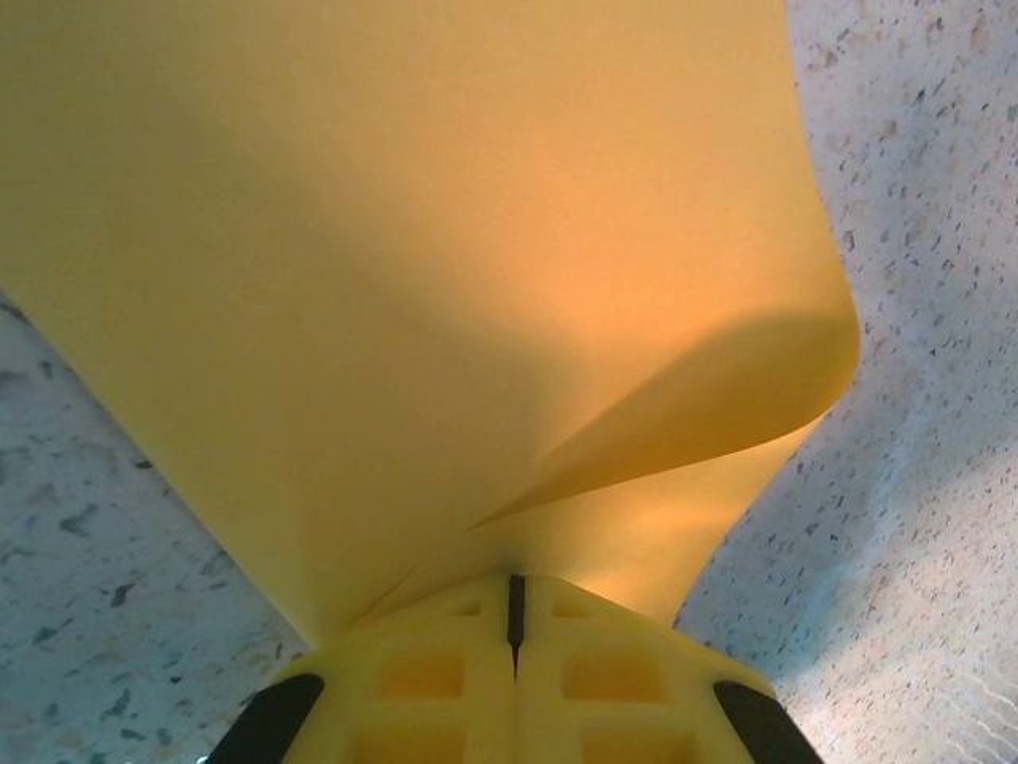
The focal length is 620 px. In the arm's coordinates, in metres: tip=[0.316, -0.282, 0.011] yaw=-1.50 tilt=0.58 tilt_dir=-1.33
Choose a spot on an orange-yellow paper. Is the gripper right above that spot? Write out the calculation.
Orange-yellow paper: pixel (454, 290)
Where the gripper would land: (510, 600)
Offset right in the image ≈ -0.008 m
Offset up in the image ≈ 0.049 m
Image right, in the arm's axes = (cos(yaw), sin(yaw)) = (cos(-1.50), sin(-1.50)) = (0.071, -0.997)
Image up, in the arm's axes = (-sin(yaw), cos(yaw)) = (0.997, 0.071)
Move = offset right × image right + offset up × image up = -0.008 × (0.071, -0.997) + 0.049 × (0.997, 0.071) = (0.048, 0.011) m
New position = tip + move = (0.316, -0.282) + (0.048, 0.011) = (0.364, -0.271) m
Distance to move = √(0.048² + 0.011²) = 0.049 m
Lined up (within 0.02 m)? 0.049 ≥ 0.02, so no
